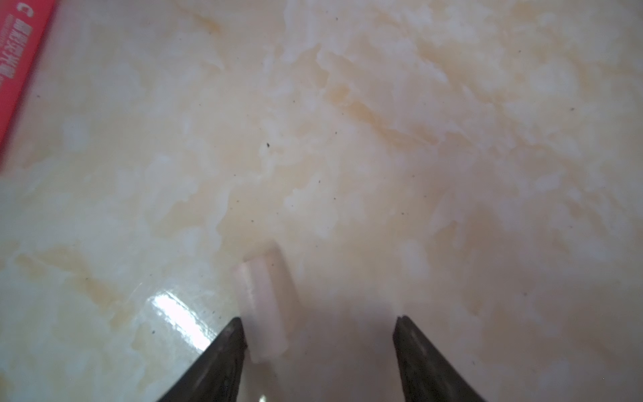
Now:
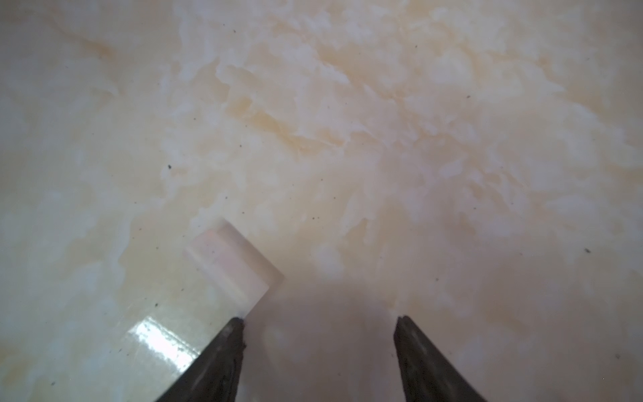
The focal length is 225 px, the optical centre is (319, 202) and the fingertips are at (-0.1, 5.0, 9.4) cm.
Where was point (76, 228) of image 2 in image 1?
[179, 191]
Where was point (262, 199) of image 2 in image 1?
[353, 188]
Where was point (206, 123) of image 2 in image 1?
[304, 107]
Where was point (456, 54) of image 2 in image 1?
[562, 63]
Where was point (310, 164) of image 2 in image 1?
[403, 159]
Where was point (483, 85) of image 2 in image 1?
[590, 99]
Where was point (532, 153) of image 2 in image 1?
[639, 177]
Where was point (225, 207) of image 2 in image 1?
[317, 190]
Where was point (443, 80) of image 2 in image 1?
[546, 89]
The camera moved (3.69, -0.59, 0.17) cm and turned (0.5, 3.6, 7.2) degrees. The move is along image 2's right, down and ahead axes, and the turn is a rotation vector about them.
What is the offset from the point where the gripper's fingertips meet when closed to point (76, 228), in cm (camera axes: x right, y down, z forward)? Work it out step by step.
Same point in image 1: (179, 191)
Lens distortion: small
Corrected for the turn = (179, 191) rotated by (-0.5, -3.6, -7.2) degrees = (158, 212)
Parallax in x = 158 - 76 = 82 px
Pixels from centre = 158 - 319 = -161 px
Depth = (focal length * move right - pixels from centre * move ahead) / parallax = (225 * 3.69 - (-161) * 0.17) / 82 = (830.25 - (-27.37)) / 82 = 857.62 / 82 = 10.5 cm
Right of the camera = (x - centre x) * depth / focal length = (76 - 319) * 10.5 / 225 = -11.3 cm
Down from the camera = (y - centre y) * depth / focal length = (228 - 202) * 10.5 / 225 = 1.2 cm
Offset = (right, down, depth) - fingertips = (-11.3, 1.2, 10.5) - (-0.1, 5.0, 9.4) = (-11.2, -3.8, 1.1) cm
Between the fingers? no
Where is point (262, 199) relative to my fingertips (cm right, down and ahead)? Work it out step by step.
Same point in image 1: (353, 188)
Lens distortion: small
Corrected for the turn = (353, 188) rotated by (-0.5, -3.6, -7.2) degrees = (337, 187)
Parallax in x = 337 - 262 = 75 px
Pixels from centre = 337 - 319 = 18 px
Depth = (focal length * move right - pixels from centre * move ahead) / parallax = (225 * 3.69 - 18 * 0.17) / 75 = (830.25 - 3.06) / 75 = 827.19 / 75 = 11.0 cm
Right of the camera = (x - centre x) * depth / focal length = (262 - 319) * 11.0 / 225 = -2.8 cm
Down from the camera = (y - centre y) * depth / focal length = (199 - 202) * 11.0 / 225 = -0.1 cm
Offset = (right, down, depth) - fingertips = (-2.8, -0.1, 11.0) - (-0.1, 5.0, 9.4) = (-2.7, -5.1, 1.6) cm
Between the fingers? no
